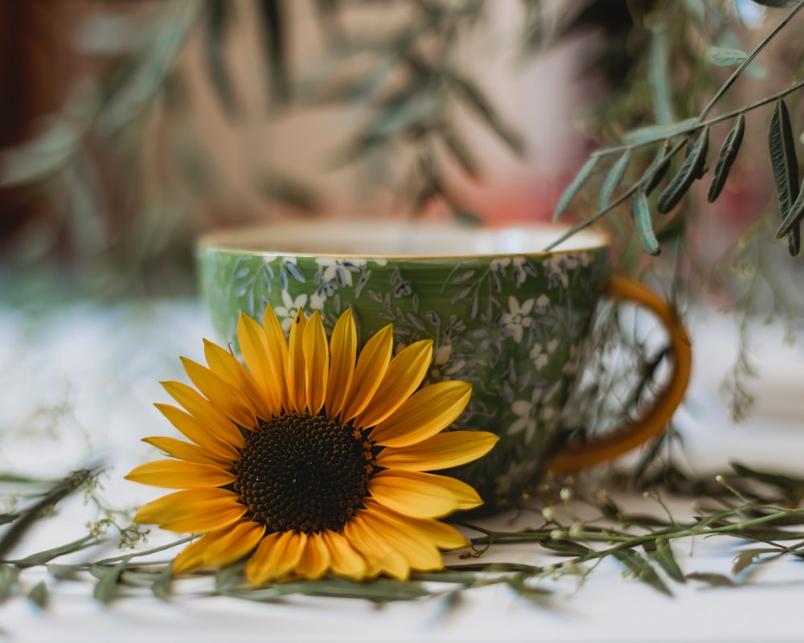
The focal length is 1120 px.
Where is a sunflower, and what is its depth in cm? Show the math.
Position in the image: (313, 454)
Edges: (126, 477), (493, 444)
Apparent span = √((493 - 126)² + (477 - 444)²) = 368 px
Physical span ≈ 8.7 cm
Depth = focal length × physical span / apparent span = 1120 × 8.7 / 368 = 26.5 cm
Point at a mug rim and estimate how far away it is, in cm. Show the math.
Position in the image: (428, 229)
Edges: (196, 242), (608, 242)
Apparent span = 608 - 196 = 412 px
Physical span ≈ 13.2 cm
Depth = focal length × physical span / apparent span = 1120 × 13.2 / 412 = 35.9 cm
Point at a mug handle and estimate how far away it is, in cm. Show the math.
Position in the image: (661, 399)
Edges: (603, 460), (669, 305)
Apparent span = √((669 - 603)² + (460 - 305)²) = 168 px
Physical span ≈ 4.7 cm
Depth = focal length × physical span / apparent span = 1120 × 4.7 / 168 = 31.3 cm
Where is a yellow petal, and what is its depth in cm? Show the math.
Position in the image: (438, 452)
Edges: (377, 463), (498, 440)
Apparent span = √((498 - 377)² + (463 - 440)²) = 123 px
Physical span ≈ 2.9 cm
Depth = focal length × physical span / apparent span = 1120 × 2.9 / 123 = 26.4 cm
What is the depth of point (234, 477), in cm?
26.4
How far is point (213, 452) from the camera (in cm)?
26.4
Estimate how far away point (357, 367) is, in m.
0.269
